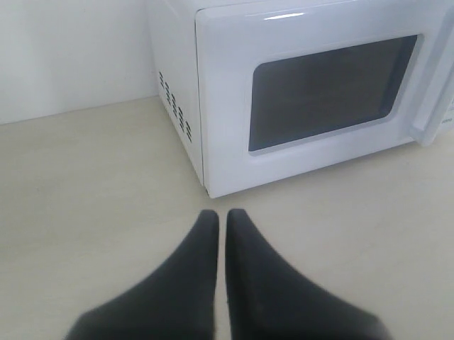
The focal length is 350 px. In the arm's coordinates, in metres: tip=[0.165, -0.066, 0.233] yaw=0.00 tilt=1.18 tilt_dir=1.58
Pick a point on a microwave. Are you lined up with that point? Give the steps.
Microwave: at (213, 105)
Going straight down, the gripper lands: below the image
Gap right in the image ≈ -0.015 m
Gap up in the image ≈ 0.233 m
Image right, in the arm's axes = (cos(yaw), sin(yaw)) = (cos(0.00), sin(0.00)) = (1.000, 0.000)
Image up, in the arm's axes = (-sin(yaw), cos(yaw)) = (0.000, 1.000)
Move = gap right × image right + gap up × image up = -0.015 × (1.000, 0.000) + 0.233 × (0.000, 1.000) = (-0.015, 0.233) m
Target = tip + move = (0.165, -0.066) + (-0.015, 0.233) = (0.150, 0.167) m
Distance to move = √((-0.015)² + 0.233²) = 0.233 m
Lined up (within 0.02 m)? 0.233 ≥ 0.02, so no
